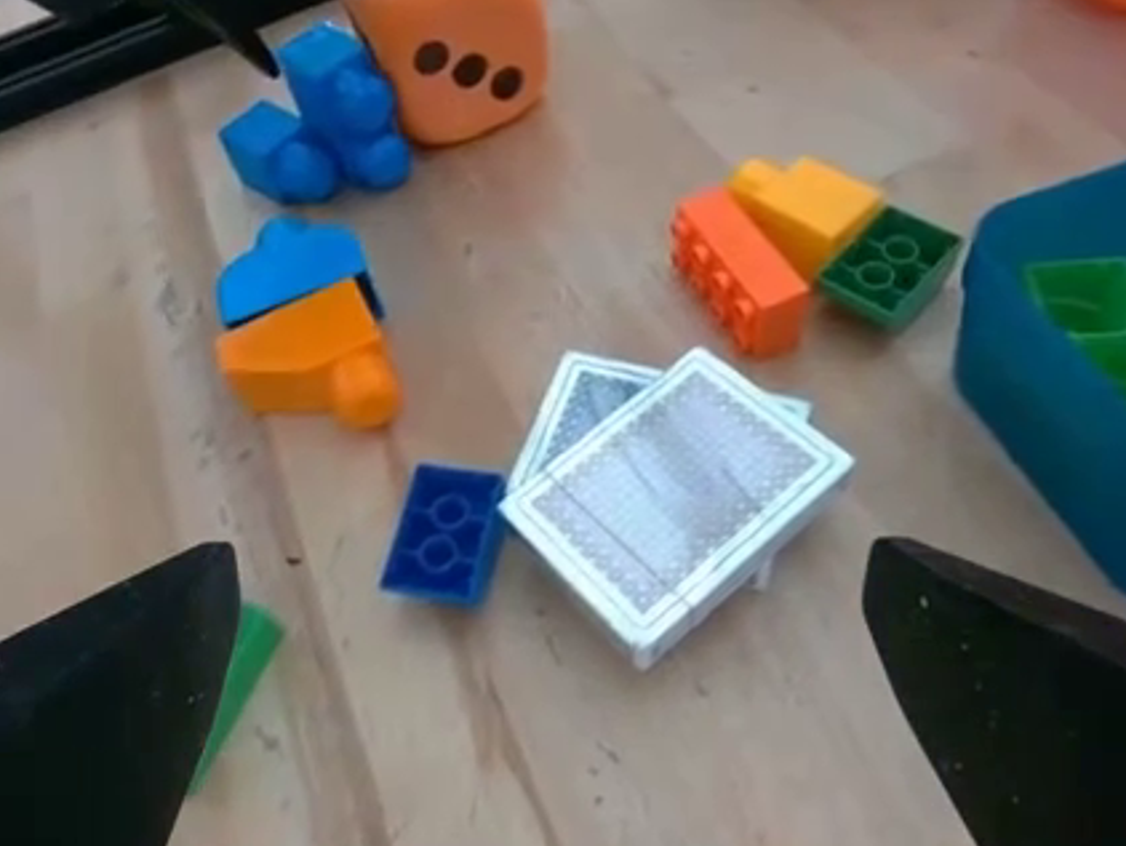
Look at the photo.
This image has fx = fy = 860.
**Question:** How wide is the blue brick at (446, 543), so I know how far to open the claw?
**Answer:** ~3.6 cm.

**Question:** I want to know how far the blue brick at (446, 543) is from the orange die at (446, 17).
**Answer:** ~24.0 cm.

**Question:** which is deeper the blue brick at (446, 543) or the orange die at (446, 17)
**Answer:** The orange die.

